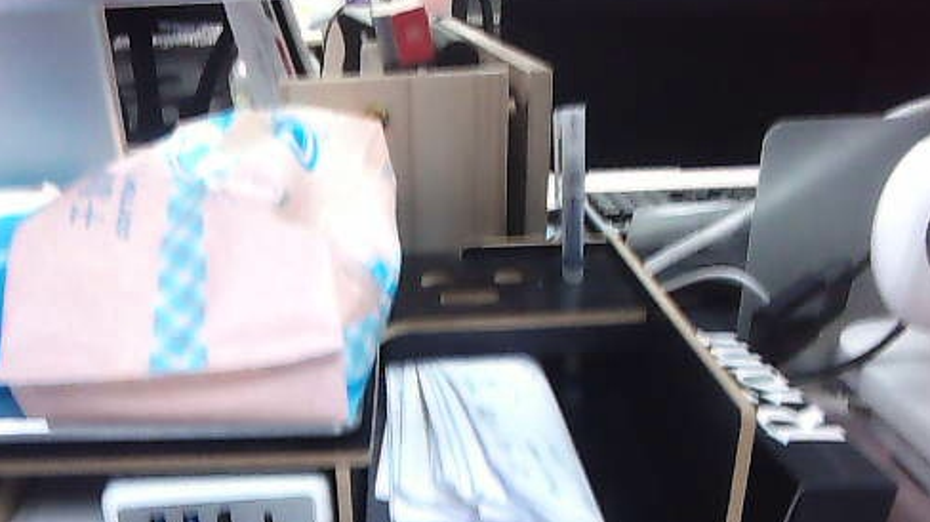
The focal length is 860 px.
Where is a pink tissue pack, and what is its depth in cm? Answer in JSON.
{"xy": [206, 282], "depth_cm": 26.8}
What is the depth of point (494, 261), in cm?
44.0
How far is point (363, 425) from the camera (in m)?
0.303
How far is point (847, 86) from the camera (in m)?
0.665
